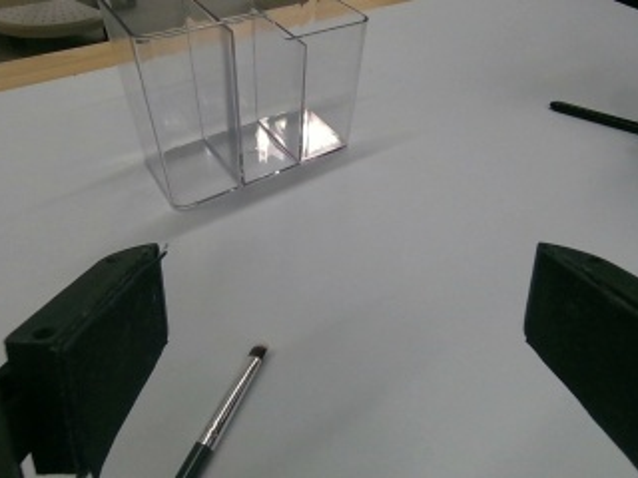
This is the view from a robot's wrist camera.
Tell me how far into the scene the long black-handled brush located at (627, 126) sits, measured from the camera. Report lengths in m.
0.337 m.
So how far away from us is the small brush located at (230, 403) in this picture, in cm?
17.6 cm.
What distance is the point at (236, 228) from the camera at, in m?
0.243 m.
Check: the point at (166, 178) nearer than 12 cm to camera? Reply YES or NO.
NO.
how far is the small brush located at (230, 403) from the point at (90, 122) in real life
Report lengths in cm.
23.2 cm.
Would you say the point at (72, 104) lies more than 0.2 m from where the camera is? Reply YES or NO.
YES.
